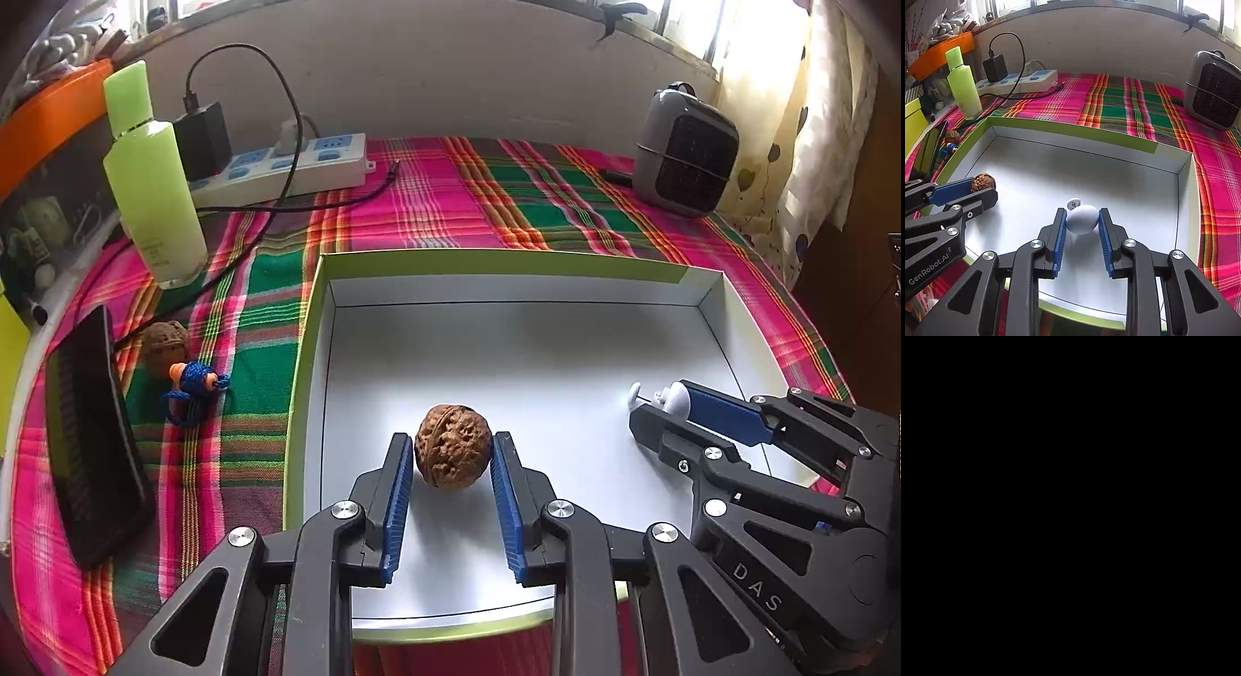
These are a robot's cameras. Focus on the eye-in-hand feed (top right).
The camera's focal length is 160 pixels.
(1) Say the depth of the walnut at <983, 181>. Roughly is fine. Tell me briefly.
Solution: The walnut at <983, 181> has a depth from the camera of 13 cm.
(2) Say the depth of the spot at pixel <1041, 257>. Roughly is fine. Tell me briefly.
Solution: The spot at pixel <1041, 257> has a depth from the camera of 7 cm.
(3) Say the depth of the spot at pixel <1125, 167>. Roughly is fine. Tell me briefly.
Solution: The spot at pixel <1125, 167> has a depth from the camera of 16 cm.
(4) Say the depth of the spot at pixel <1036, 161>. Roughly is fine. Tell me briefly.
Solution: The spot at pixel <1036, 161> has a depth from the camera of 17 cm.
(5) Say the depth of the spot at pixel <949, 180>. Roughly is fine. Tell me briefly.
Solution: The spot at pixel <949, 180> has a depth from the camera of 14 cm.
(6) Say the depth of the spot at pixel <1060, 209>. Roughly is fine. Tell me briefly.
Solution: The spot at pixel <1060, 209> has a depth from the camera of 12 cm.
